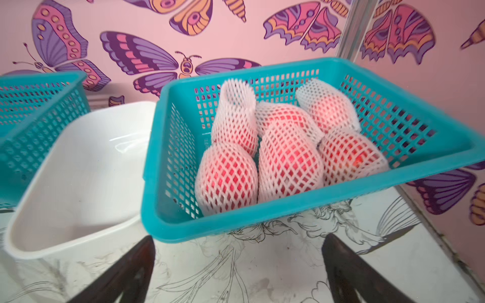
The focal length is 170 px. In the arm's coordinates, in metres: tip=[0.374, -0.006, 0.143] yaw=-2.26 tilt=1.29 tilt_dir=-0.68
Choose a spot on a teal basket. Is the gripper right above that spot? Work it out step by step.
Teal basket: at (289, 212)
Where the gripper would land: (244, 294)
Offset right in the picture ≈ 0.038 m
Offset up in the picture ≈ 0.033 m
Picture right, in the arm's axes = (cos(yaw), sin(yaw)) = (cos(-2.26), sin(-2.26)) = (-0.636, -0.772)
Picture up, in the arm's axes = (-sin(yaw), cos(yaw)) = (0.772, -0.636)
Move = offset right × picture right + offset up × picture up = 0.038 × (-0.636, -0.772) + 0.033 × (0.772, -0.636) = (0.001, -0.050) m
Goal = tip + move = (0.374, -0.006) + (0.001, -0.050) = (0.375, -0.056) m
Length of the move = √(0.001² + (-0.050)²) = 0.050 m
Lined up (within 0.02 m)? 0.050 ≥ 0.02, so no
